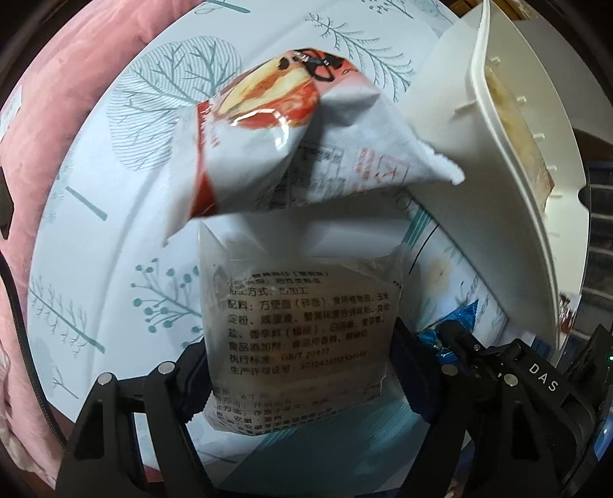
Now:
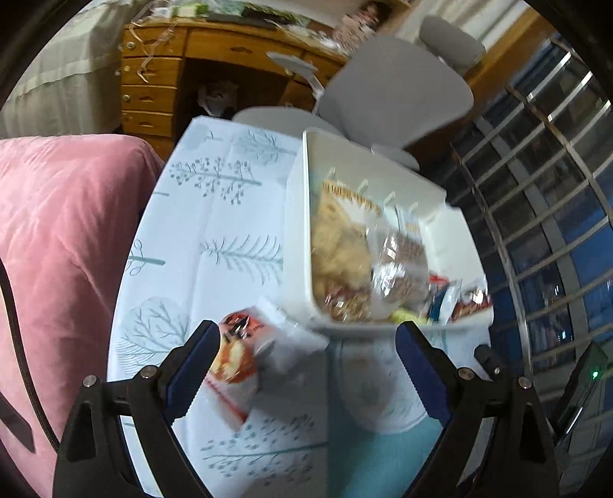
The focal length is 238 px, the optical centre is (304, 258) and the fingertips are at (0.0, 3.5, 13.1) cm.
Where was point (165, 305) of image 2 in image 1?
[218, 46]
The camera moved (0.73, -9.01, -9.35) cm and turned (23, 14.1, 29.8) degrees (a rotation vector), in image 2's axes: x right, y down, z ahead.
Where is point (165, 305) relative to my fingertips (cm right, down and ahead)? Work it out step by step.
Same point in image 1: (218, 46)
Lens distortion: too large to triangulate
Depth by eye ≈ 20.7 cm
Right of the camera ≈ -14.0 cm
Down from the camera ≈ 4.7 cm
From the fingertips = (right, down, depth) − fingertips = (-14.0, 4.7, 20.7) − (0.0, 3.5, 13.1) = (-14.0, 1.2, 7.6) cm
Is that point where the fingertips would close? no
